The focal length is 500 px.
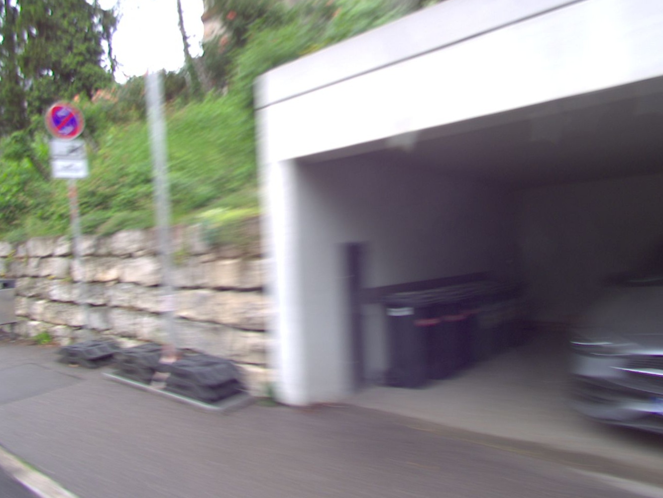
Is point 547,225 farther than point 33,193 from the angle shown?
No

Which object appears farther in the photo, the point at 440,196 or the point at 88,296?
the point at 88,296

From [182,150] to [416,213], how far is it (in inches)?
132

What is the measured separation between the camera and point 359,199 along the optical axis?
498 cm

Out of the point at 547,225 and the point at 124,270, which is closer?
the point at 124,270

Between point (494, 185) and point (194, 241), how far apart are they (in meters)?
4.64

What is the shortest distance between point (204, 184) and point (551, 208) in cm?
551

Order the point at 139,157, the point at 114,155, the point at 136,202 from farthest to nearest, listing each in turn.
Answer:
the point at 114,155 → the point at 139,157 → the point at 136,202

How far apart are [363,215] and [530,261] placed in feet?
15.1

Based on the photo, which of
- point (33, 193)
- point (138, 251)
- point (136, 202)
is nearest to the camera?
point (138, 251)

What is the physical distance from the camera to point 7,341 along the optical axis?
7.80m

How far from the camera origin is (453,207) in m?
6.57

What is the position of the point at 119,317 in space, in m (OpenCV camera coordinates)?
(-2.68, 0.84, 6.24)

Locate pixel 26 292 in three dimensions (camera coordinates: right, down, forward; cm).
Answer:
(-523, 72, 843)

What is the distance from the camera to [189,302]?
5309mm

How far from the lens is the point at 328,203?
4614 millimetres

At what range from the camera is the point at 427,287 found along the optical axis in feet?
17.6

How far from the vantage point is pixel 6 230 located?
11.4m

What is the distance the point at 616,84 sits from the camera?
2885 mm

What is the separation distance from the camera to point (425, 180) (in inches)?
239

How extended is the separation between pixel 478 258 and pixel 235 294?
150 inches

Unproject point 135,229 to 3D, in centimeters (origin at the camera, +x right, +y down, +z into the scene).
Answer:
(-247, -23, 625)

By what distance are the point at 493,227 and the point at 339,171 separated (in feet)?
12.0
